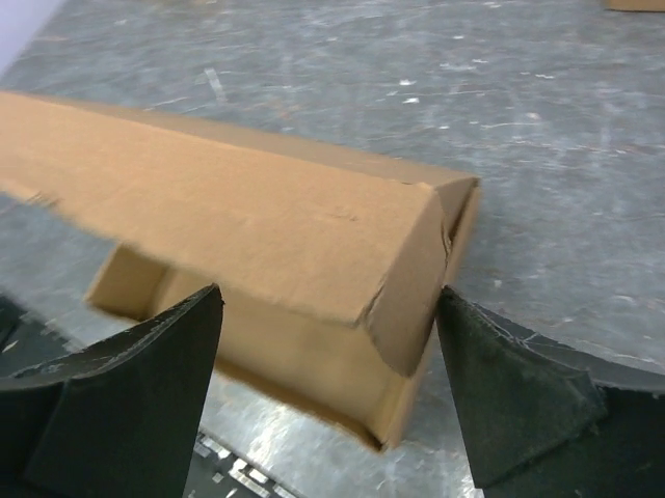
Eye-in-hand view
The compact ready-made brown cardboard box seen at column 330, row 244 appears at a camera distance of 11.4cm.
